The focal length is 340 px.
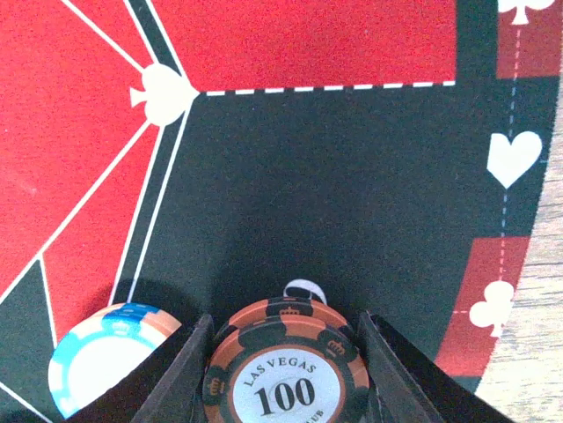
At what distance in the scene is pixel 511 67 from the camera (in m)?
0.087

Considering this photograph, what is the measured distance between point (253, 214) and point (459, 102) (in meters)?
0.062

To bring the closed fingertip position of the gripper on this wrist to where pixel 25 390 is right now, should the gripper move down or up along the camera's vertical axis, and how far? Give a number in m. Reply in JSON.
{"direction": "down", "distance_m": 0.022}

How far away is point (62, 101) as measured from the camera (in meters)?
0.092

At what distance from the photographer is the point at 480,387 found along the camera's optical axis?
0.104 m

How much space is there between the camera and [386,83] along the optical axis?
8.8 cm

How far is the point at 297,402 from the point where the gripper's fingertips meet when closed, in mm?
19

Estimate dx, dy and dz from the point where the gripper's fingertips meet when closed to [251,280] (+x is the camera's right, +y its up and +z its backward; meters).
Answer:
(-0.010, 0.015, -0.003)

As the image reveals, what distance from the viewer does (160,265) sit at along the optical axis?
0.323ft

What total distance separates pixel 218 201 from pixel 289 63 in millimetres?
41

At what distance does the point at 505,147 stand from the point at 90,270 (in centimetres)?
12.1

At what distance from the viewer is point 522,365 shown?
0.337ft

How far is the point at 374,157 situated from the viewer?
0.301 ft

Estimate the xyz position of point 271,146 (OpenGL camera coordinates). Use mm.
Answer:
(-2, 17, -92)

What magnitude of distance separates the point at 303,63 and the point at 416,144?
0.120ft

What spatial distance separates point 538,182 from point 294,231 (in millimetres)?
67

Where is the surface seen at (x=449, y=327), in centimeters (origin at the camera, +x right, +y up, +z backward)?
(4.9, -3.4, -9.9)

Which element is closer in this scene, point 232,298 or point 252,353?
point 252,353

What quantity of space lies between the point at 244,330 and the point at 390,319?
0.047 m

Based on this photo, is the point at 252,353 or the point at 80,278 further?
the point at 80,278

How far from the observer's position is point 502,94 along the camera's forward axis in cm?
8.8

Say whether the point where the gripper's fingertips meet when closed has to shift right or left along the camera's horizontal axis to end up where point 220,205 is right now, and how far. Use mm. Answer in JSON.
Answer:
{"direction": "left", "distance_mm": 18}

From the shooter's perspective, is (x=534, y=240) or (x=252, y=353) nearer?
(x=252, y=353)

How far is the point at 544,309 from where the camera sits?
0.327 feet

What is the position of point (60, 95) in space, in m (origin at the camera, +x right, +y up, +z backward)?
(-0.059, 0.031, -0.091)
